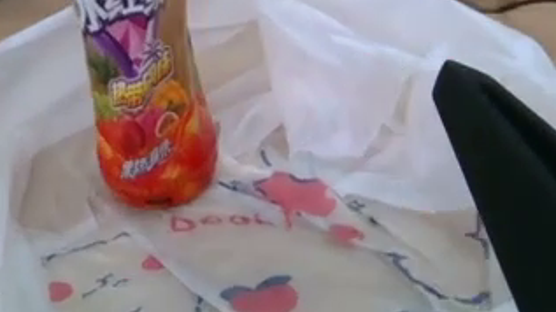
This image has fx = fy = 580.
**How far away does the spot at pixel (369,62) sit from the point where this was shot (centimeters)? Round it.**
Approximately 31 centimetres

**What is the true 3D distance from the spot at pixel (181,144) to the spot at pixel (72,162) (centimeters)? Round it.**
Approximately 8 centimetres

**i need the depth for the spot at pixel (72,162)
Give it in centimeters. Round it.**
Approximately 33 centimetres

